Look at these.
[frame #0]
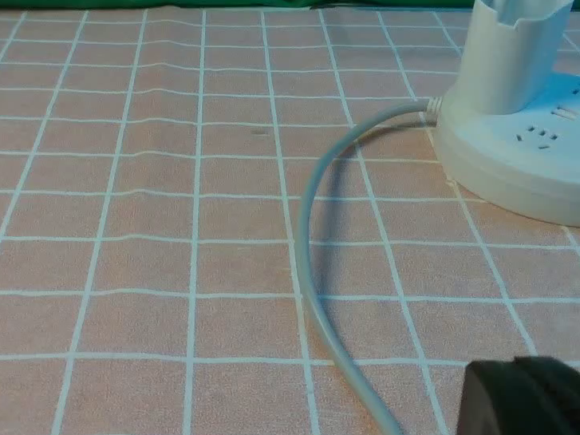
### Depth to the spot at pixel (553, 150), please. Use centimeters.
38.9 cm

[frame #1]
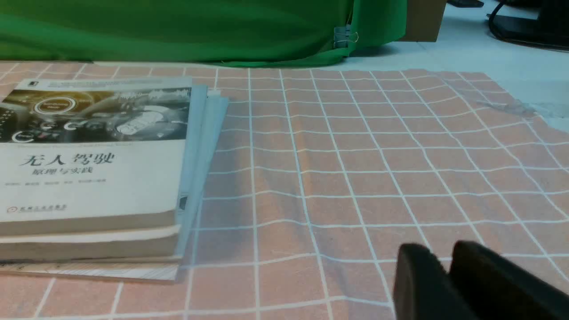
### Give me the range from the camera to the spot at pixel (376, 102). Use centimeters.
51.7 cm

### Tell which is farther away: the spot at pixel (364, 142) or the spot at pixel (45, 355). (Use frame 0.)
the spot at pixel (364, 142)

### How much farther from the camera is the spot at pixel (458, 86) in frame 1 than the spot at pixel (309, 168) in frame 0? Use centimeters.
13.6 cm

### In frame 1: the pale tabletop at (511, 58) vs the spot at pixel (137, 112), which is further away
the pale tabletop at (511, 58)

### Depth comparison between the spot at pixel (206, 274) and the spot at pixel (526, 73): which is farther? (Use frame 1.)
the spot at pixel (526, 73)

